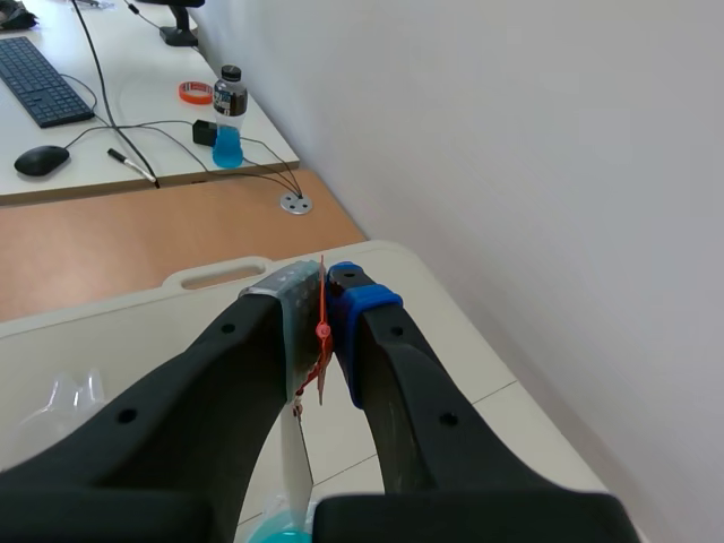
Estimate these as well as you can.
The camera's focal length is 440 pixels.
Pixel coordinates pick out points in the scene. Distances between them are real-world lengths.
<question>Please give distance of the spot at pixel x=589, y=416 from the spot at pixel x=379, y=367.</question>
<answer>~67.3 cm</answer>
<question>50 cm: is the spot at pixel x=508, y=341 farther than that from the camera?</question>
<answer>yes</answer>
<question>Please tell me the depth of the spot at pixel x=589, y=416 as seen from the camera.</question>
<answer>~64.4 cm</answer>
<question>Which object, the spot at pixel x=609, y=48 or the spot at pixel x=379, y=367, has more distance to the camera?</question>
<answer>the spot at pixel x=609, y=48</answer>
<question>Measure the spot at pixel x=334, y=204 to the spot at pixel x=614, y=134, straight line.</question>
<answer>~64.2 cm</answer>
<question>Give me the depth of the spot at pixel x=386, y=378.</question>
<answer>~8.2 cm</answer>
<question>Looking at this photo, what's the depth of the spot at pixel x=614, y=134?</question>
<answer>~53.0 cm</answer>
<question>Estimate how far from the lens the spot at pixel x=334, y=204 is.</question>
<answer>~104.9 cm</answer>
